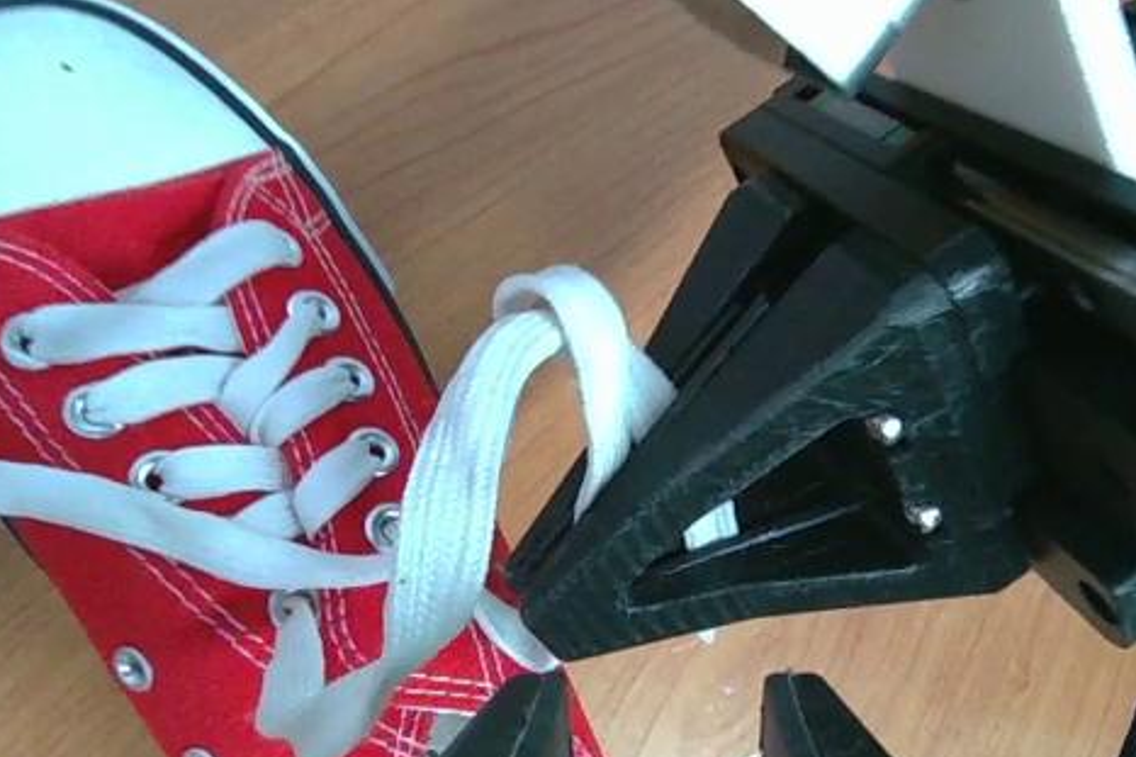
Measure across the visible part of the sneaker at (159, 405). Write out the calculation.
Real size ≈ 9.0 cm
Edge pixels: (18, 539), (354, 222)
Size in pixels = √((354 - 18)² + (539 - 222)²) = 462 px
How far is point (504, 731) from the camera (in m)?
0.077
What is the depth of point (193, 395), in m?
0.169
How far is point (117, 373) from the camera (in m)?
0.163
